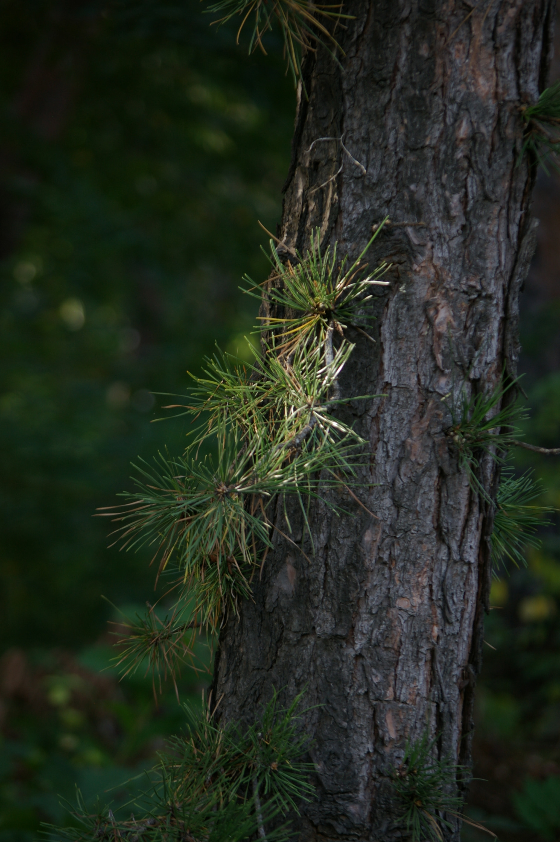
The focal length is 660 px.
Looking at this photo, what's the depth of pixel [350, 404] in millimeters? 597
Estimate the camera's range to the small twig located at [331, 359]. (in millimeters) 563
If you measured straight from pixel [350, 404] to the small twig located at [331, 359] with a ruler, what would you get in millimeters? 54
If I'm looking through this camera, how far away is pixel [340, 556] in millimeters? 589
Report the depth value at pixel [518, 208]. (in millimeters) 599
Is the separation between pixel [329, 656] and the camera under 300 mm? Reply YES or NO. NO
